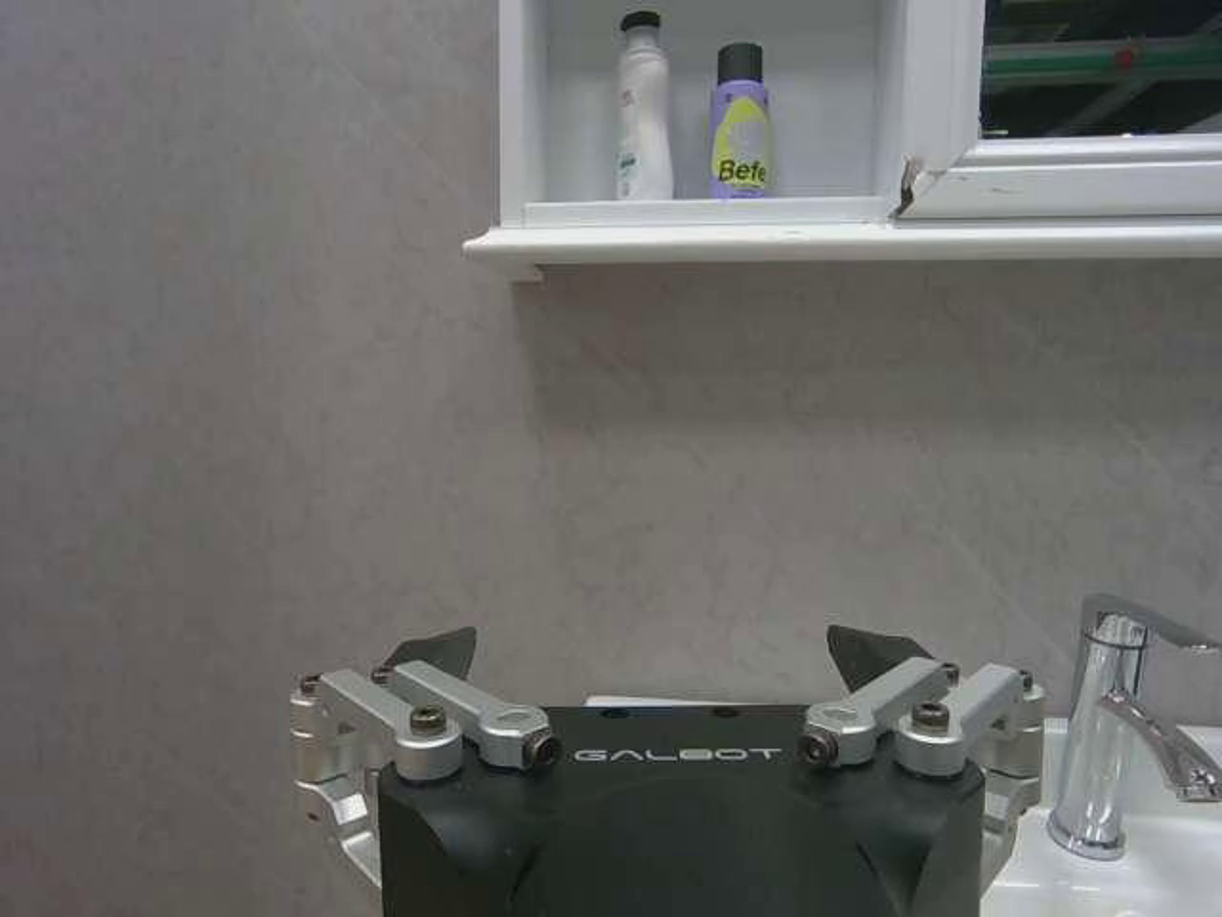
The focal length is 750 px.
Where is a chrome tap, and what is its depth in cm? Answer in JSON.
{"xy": [1117, 625], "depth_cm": 52.1}
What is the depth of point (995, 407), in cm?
60.9
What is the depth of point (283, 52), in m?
0.656
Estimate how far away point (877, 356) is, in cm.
61.6
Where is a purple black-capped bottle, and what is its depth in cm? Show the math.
Position in the image: (739, 125)
Opposite edges: (711, 120), (768, 120)
Apparent span = 768 - 711 = 57 px
Actual span ~ 4.2 cm
Depth = focal length * actual span / apparent span = 750 * 4.2 / 57 = 55.3 cm
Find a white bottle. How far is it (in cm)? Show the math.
Position in the image: (646, 172)
Opposite edges: (621, 106), (669, 106)
Apparent span = 669 - 621 = 48 px
Actual span ~ 3.7 cm
Depth = focal length * actual span / apparent span = 750 * 3.7 / 48 = 57.8 cm
